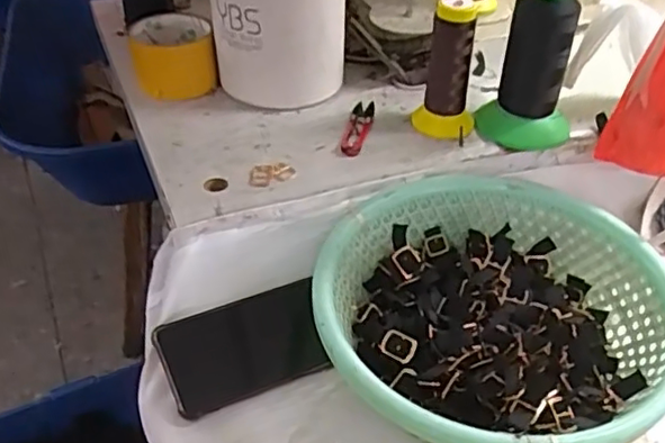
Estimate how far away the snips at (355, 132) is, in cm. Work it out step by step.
Opposite edges: (371, 100), (351, 157)
Physical size: about 5.7 cm
Size in the image = sqrt((371 - 351)^2 + (157 - 100)^2) = 60 px
Focal length: about 670 px
Distance = focal length * physical size / size in the image = 670 * 5.7 / 60 = 63.6 cm
